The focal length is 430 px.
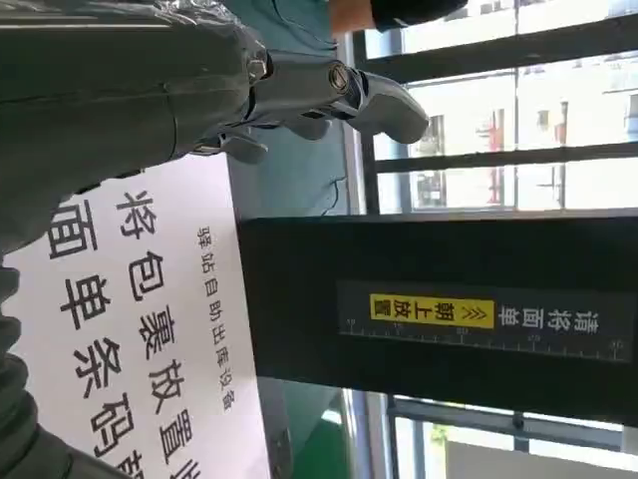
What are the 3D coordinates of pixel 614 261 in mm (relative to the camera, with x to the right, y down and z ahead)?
(161, 12, 229)

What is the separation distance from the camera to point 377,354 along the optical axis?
30.2 centimetres

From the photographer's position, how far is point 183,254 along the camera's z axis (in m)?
0.27

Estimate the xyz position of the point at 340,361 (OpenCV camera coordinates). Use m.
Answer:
(0.016, 0.091, 0.317)

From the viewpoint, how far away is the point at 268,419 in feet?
1.23

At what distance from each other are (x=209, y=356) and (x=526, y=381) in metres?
0.21

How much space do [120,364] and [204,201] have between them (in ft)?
0.38

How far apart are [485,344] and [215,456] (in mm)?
205

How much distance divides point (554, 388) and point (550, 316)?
0.05 m

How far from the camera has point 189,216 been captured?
0.908ft

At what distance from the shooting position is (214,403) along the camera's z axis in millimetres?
303

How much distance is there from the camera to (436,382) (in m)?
0.29

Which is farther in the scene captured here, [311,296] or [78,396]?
[311,296]

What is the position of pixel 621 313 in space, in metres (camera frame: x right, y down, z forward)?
(0.167, 0.041, 0.232)

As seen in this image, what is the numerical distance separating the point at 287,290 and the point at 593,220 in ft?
0.66

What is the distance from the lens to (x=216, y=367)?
0.31 meters

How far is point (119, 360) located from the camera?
0.743 feet

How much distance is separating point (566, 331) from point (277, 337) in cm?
19.9

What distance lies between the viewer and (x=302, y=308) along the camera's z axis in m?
0.32

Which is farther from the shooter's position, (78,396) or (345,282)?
(345,282)
